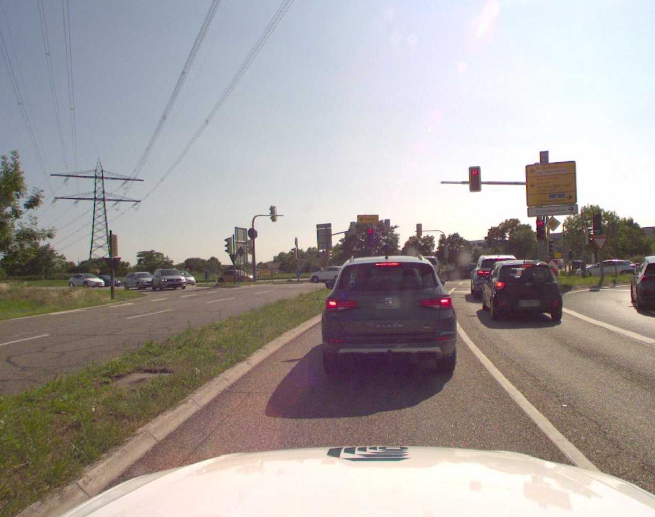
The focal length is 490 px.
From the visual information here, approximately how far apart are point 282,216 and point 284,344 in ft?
117

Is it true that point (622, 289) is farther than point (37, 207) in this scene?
Yes

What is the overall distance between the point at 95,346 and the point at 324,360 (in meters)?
5.07

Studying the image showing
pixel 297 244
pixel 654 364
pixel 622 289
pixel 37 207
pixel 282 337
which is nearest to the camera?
pixel 654 364

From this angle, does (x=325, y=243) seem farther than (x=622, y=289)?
Yes

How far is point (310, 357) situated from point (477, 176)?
21188 millimetres

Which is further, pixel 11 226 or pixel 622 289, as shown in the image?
pixel 622 289

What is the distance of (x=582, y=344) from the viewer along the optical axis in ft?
26.8

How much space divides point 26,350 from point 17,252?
9.93m

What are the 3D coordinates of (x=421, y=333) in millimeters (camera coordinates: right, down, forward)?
(1198, 924, 6091)

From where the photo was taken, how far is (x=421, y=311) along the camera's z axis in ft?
19.7

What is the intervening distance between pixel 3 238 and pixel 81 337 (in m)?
9.06

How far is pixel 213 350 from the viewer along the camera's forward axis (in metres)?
7.75

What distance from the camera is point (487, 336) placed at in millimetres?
9327

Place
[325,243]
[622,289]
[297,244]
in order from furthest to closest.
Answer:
[325,243] > [297,244] > [622,289]

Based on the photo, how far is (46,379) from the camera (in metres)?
6.80

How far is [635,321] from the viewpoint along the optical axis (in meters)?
11.1

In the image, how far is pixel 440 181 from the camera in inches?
1064

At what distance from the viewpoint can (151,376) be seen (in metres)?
6.42

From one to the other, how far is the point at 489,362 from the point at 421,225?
4659cm

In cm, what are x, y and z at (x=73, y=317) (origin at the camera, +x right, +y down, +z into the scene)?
(-751, 174, 1531)

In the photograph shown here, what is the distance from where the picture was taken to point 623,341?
8489 millimetres

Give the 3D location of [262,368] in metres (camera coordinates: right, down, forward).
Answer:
(-0.88, 1.54, 7.04)
